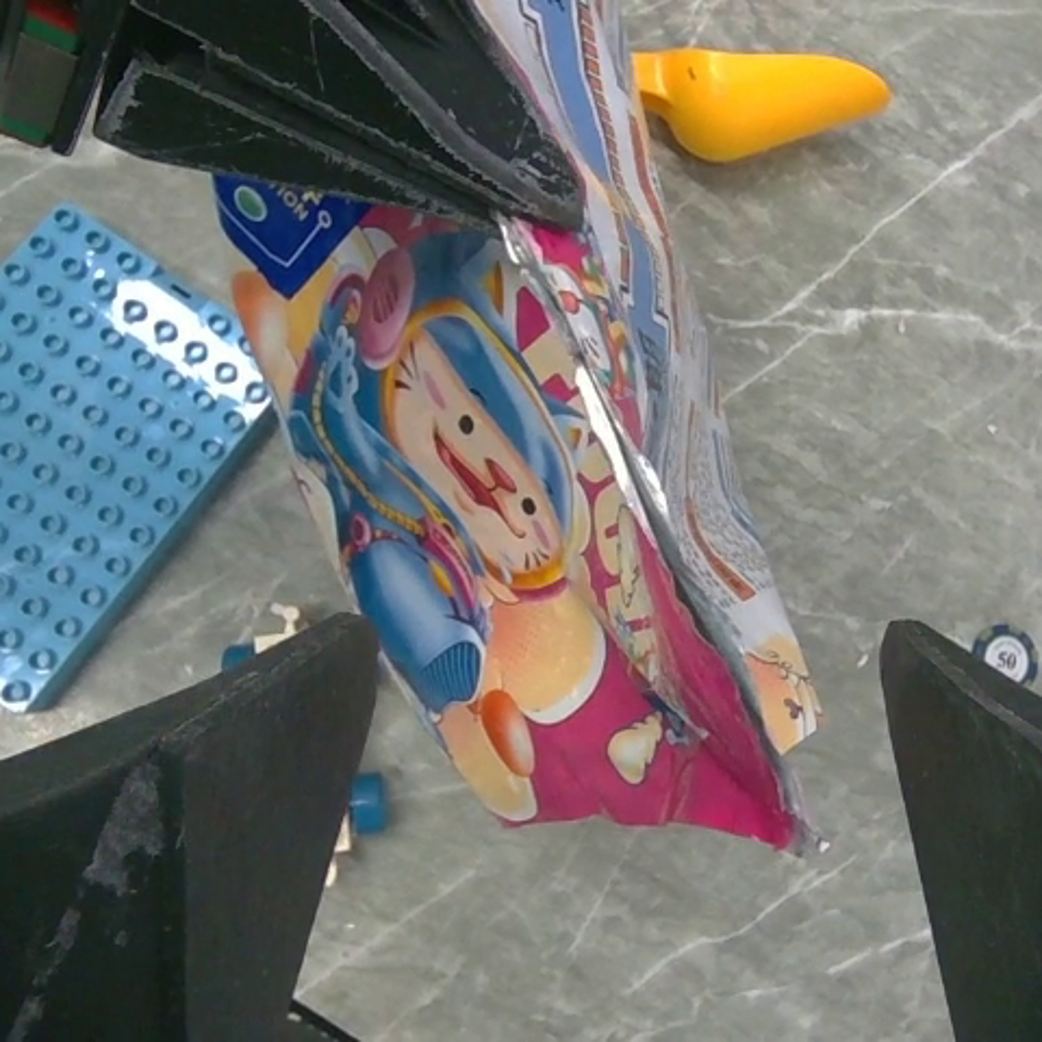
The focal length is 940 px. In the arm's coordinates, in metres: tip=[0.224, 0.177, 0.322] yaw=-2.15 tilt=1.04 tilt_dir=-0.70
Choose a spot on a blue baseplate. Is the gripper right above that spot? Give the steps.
Blue baseplate: at (1, 500)
Where the gripper would land: (564, 646)
Error right in the picture ≈ -0.223 m
Error up in the picture ≈ 0.063 m
Picture right, in the arm's axes = (cos(yaw), sin(yaw)) = (cos(-2.15), sin(-2.15)) = (-0.547, -0.837)
Picture up, in the arm's axes = (-sin(yaw), cos(yaw)) = (0.837, -0.547)
Move = error right × picture right + error up × picture up = -0.223 × (-0.547, -0.837) + 0.063 × (0.837, -0.547) = (0.175, 0.152) m
Goal = tip + move = (0.224, 0.177) + (0.175, 0.152) = (0.399, 0.329) m
Length of the move = √(0.175² + 0.152²) = 0.232 m
Lined up (within 0.02 m)? 0.232 ≥ 0.02, so no
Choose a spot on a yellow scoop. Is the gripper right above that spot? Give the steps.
Yellow scoop: at (741, 103)
Where the gripper would land: (564, 646)
Error right in the picture ≈ 0.100 m
Error up in the picture ≈ 0.273 m
Picture right, in the arm's axes = (cos(yaw), sin(yaw)) = (cos(-2.15), sin(-2.15)) = (-0.547, -0.837)
Picture up, in the arm's axes = (-sin(yaw), cos(yaw)) = (0.837, -0.547)
Move = error right × picture right + error up × picture up = 0.100 × (-0.547, -0.837) + 0.273 × (0.837, -0.547) = (0.174, -0.233) m
Goal = tip + move = (0.224, 0.177) + (0.174, -0.233) = (0.398, -0.056) m
Length of the move = √(0.174² + (-0.233)²) = 0.291 m
Lined up (within 0.02 m)? 0.291 ≥ 0.02, so no
